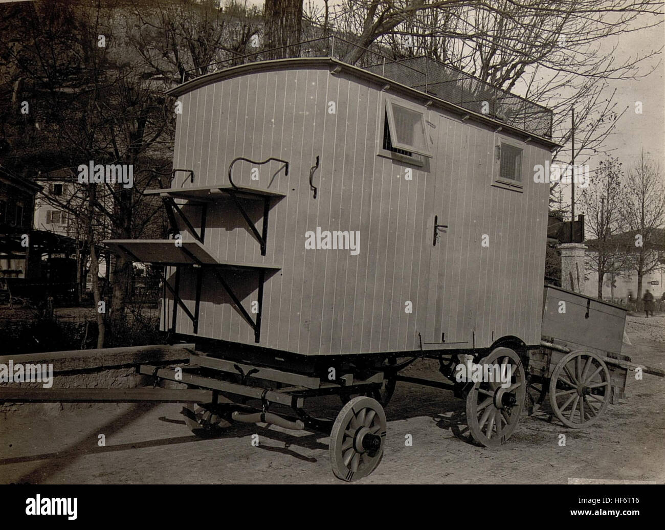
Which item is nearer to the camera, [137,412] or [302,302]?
[302,302]

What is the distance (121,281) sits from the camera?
1142 centimetres

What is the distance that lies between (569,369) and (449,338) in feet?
7.97

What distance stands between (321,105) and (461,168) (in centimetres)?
243

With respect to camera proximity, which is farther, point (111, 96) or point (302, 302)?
point (111, 96)

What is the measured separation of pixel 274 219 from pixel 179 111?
2.28 meters

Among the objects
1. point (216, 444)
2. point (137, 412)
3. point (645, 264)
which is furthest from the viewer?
point (645, 264)

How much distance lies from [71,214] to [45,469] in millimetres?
6677

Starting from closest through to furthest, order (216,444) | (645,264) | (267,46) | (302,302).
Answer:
(302,302)
(216,444)
(267,46)
(645,264)

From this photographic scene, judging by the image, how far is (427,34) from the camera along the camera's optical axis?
10617 millimetres

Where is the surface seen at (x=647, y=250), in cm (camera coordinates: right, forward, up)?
(1216, 2241, 54)

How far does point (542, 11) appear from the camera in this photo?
1221 cm

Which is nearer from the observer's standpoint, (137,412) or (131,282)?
(137,412)

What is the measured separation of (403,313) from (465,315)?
123cm

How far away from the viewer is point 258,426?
8.04 m

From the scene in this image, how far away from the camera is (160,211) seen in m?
12.2

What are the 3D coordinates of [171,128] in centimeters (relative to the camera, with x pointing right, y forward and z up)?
(-323, 1167, 275)

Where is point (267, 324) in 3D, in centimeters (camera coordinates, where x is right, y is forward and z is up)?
(-67, 593, -61)

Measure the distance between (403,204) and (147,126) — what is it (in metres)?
7.54

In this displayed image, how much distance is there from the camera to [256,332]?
6.02m

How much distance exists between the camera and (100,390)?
5.08 metres

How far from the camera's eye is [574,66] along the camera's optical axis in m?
13.1

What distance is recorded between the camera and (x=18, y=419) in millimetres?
7645
